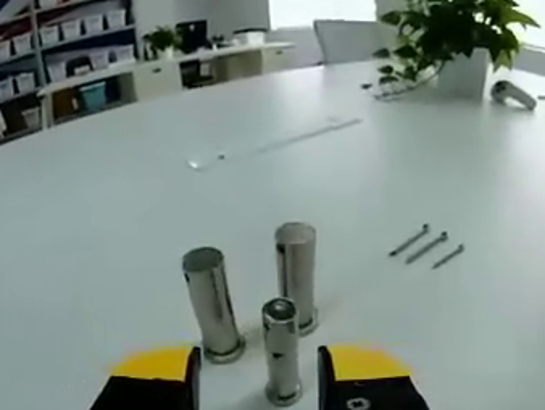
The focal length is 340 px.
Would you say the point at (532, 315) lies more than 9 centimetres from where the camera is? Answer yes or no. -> Yes.
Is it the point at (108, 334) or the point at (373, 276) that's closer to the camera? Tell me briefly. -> I'd say the point at (108, 334).
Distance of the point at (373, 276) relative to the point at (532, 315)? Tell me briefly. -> Roughly 12.0 centimetres.
